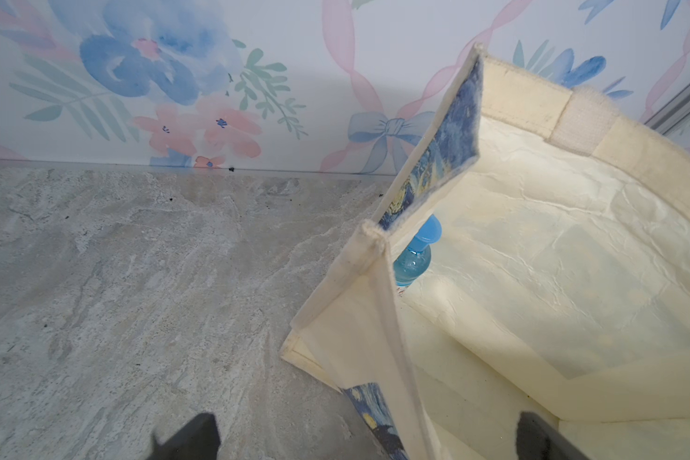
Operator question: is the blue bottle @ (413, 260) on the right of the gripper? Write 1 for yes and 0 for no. 1
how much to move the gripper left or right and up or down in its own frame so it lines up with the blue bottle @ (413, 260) right by 1.6 in, then down by 2.0 in
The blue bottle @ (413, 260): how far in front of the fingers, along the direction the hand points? about 7.3 in
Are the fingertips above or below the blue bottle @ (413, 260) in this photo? below
